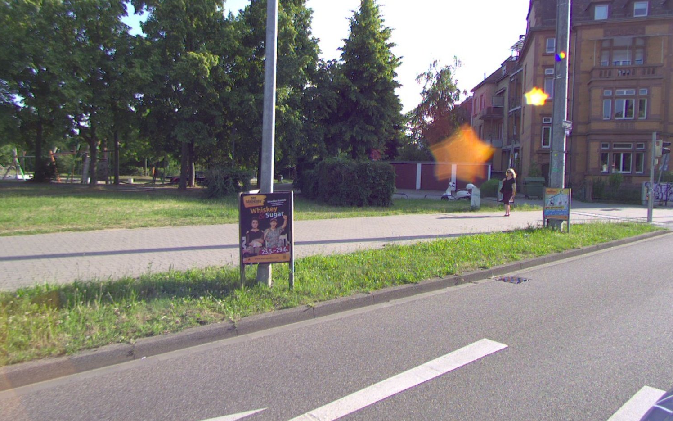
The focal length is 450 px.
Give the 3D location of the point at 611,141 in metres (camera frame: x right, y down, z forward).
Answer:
(19.70, -4.81, 33.18)

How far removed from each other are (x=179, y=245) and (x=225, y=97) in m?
16.9

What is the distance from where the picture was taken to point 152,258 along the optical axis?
22.0 feet

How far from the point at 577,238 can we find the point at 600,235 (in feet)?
4.40

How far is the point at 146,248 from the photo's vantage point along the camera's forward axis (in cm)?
732

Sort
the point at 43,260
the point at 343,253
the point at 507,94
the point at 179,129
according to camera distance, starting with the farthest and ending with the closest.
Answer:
1. the point at 507,94
2. the point at 179,129
3. the point at 343,253
4. the point at 43,260

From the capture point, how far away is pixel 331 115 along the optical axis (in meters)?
27.0

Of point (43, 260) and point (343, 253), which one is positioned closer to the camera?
point (43, 260)

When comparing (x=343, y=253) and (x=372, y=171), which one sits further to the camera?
(x=372, y=171)

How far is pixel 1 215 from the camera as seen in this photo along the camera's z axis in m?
10.1

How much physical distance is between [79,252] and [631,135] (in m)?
36.3

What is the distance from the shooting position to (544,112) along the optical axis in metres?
35.7

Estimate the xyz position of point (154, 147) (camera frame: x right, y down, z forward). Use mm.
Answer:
(-13322, -4419, 31730)

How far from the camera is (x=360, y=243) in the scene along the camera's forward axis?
29.6 ft

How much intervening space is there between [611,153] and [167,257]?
114 ft

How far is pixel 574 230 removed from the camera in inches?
521

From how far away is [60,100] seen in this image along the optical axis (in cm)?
1974

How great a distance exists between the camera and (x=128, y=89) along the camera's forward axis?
19.9m

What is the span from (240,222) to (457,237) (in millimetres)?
6013

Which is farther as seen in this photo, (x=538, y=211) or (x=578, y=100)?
(x=578, y=100)

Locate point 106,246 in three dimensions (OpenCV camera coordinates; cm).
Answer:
(-383, 58, 724)

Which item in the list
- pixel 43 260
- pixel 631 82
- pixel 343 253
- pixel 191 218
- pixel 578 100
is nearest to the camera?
pixel 43 260

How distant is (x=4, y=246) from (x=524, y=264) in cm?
895
